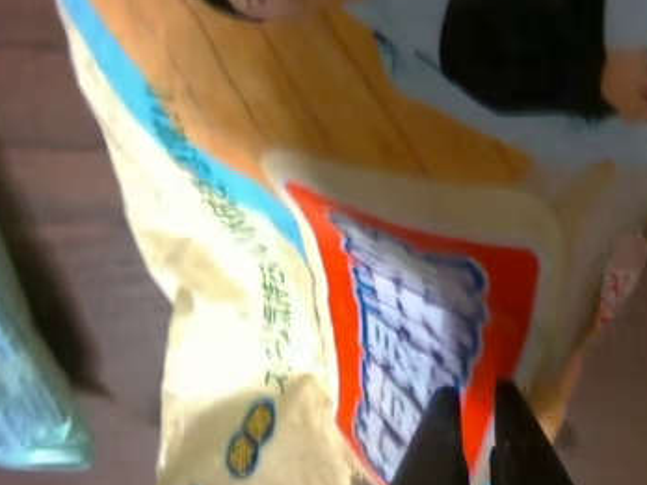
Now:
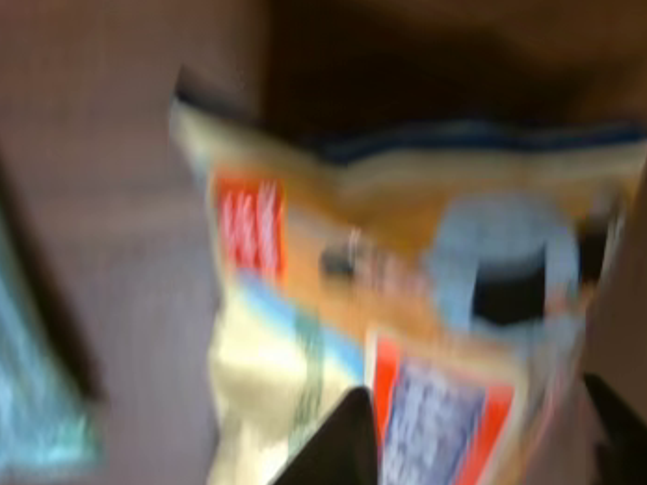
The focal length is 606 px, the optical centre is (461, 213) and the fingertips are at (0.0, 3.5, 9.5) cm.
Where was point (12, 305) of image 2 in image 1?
out of view
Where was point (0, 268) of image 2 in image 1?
out of view
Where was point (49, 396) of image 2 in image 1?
[25, 393]
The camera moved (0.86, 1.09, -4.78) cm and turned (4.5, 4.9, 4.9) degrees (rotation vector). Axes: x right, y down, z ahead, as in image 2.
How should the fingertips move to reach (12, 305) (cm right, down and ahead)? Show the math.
Same point in image 1: out of view, so can't triangulate
Depth ~ 18.0 cm
Right of the camera ~ -13.5 cm
Down from the camera ~ 2.8 cm
From the fingertips = (right, down, depth) - fingertips = (-13.5, 2.8, 18.0) - (0.0, 3.5, 9.5) = (-13.5, -0.7, 8.5) cm
Between the fingers? no
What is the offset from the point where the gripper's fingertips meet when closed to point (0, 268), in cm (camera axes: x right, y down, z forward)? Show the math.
Same point in image 1: out of view, so can't triangulate
Depth ~ 17.8 cm
Right of the camera ~ -13.7 cm
Down from the camera ~ 1.7 cm
From the fingertips = (right, down, depth) - fingertips = (-13.7, 1.7, 17.8) - (0.0, 3.5, 9.5) = (-13.7, -1.8, 8.3) cm
Between the fingers? no
